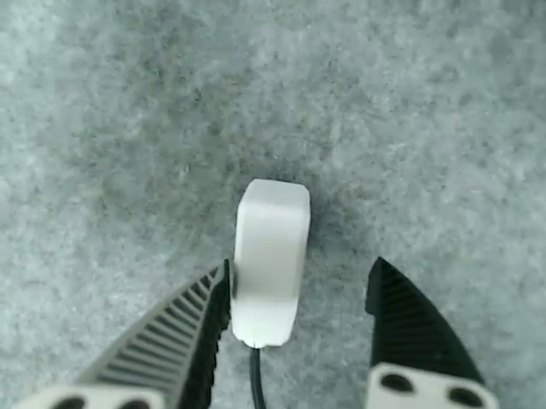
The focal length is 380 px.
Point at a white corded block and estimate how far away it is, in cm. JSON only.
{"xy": [274, 213], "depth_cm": 10.9}
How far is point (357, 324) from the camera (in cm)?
14.5
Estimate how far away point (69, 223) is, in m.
0.156
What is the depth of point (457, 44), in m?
0.118
